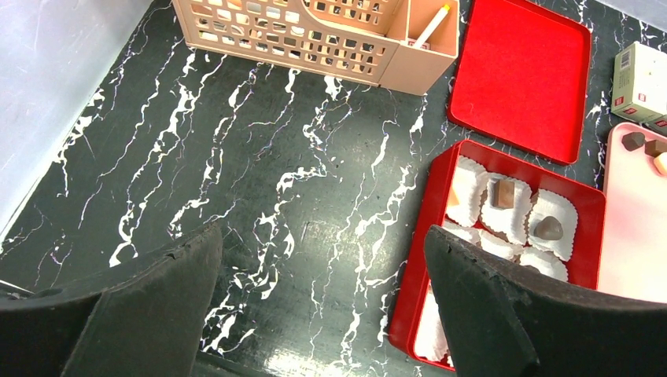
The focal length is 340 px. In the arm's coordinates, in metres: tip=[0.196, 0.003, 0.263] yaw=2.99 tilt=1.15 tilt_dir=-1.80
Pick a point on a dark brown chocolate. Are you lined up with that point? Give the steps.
Dark brown chocolate: at (547, 231)
Going straight down, the gripper lands at: (288, 263)
Gap right in the image: about 0.323 m
Gap up in the image: about 0.040 m
Image right, in the arm's axes = (cos(yaw), sin(yaw)) = (cos(2.99), sin(2.99)) = (-0.989, 0.151)
Image up, in the arm's axes = (-sin(yaw), cos(yaw)) = (-0.151, -0.989)
Move = gap right * image right + gap up * image up = 0.323 * (-0.989, 0.151) + 0.040 * (-0.151, -0.989) = (-0.325, 0.009) m
Goal = tip + move = (0.196, 0.003) + (-0.325, 0.009) = (-0.129, 0.012) m
Distance to move = sqrt((-0.325)^2 + 0.009^2) = 0.325 m
Lined up (within 0.02 m)? 0.325 >= 0.02, so no
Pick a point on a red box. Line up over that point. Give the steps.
Red box: at (587, 198)
Going straight down, the gripper lands at: (288, 263)
Gap right in the image: about 0.367 m
Gap up in the image: about 0.079 m
Image right, in the arm's axes = (cos(yaw), sin(yaw)) = (cos(2.99), sin(2.99)) = (-0.989, 0.151)
Image up, in the arm's axes = (-sin(yaw), cos(yaw)) = (-0.151, -0.989)
Move = gap right * image right + gap up * image up = 0.367 * (-0.989, 0.151) + 0.079 * (-0.151, -0.989) = (-0.375, -0.023) m
Goal = tip + move = (0.196, 0.003) + (-0.375, -0.023) = (-0.179, -0.020) m
Distance to move = sqrt((-0.375)^2 + (-0.023)^2) = 0.376 m
Lined up before moving (within 0.02 m)? 0.376 >= 0.02, so no
